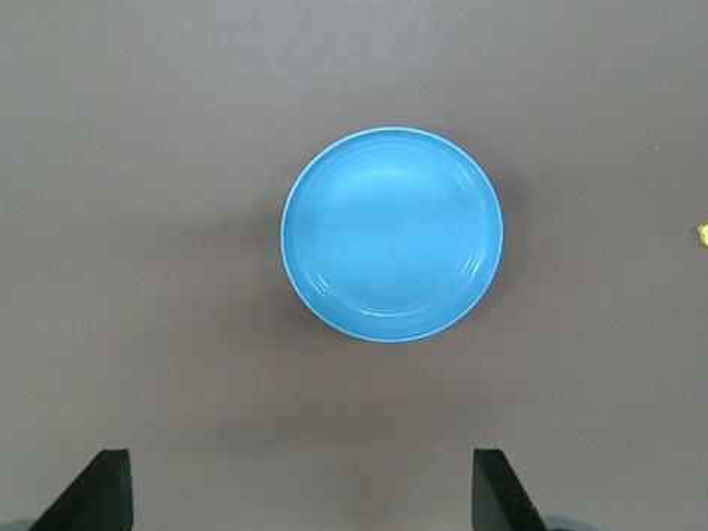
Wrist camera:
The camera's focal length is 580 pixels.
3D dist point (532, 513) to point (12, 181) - 54.4 cm
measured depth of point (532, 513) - 12.0 cm
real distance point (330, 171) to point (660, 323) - 35.4 cm
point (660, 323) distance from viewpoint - 57.1 cm
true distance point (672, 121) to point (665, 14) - 9.2 cm
